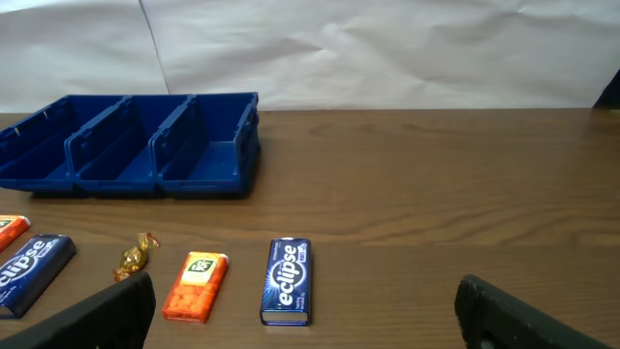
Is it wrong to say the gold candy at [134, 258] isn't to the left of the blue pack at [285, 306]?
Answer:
yes
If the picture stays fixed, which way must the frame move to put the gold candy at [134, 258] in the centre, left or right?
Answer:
left
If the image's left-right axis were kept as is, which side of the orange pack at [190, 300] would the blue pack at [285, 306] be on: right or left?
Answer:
right
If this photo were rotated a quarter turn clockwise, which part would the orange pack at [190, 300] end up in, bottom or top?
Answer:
top
